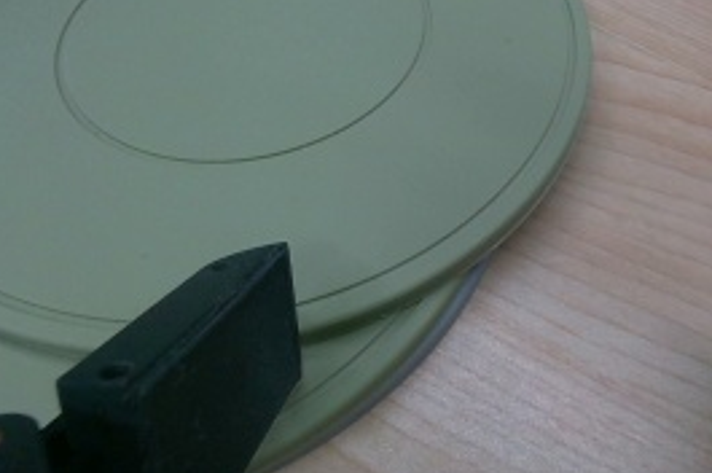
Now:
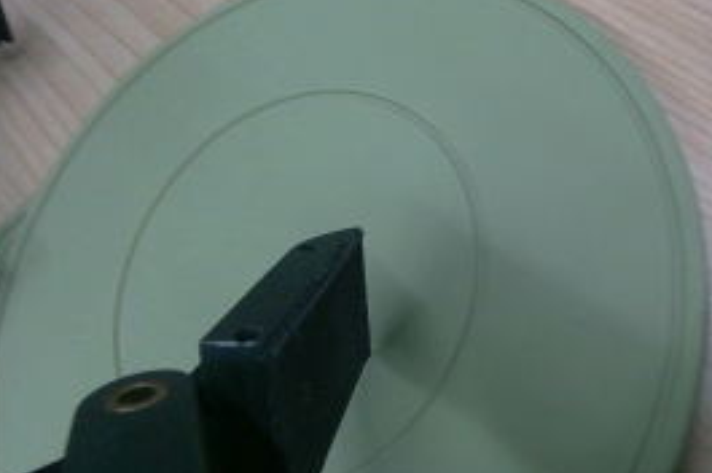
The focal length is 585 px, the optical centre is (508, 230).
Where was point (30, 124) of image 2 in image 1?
out of view
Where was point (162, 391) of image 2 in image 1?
on the gripper
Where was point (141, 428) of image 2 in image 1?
on the gripper
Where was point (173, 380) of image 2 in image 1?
on the gripper
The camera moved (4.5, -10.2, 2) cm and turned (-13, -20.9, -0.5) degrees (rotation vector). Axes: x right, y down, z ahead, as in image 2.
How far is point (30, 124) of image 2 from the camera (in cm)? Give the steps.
Match in image 1: out of view, so can't triangulate
Depth by eye ≈ 18.1 cm
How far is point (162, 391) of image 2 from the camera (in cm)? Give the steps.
Match in image 1: it moves with the camera, so can't triangulate
Depth by eye ≈ 6.1 cm
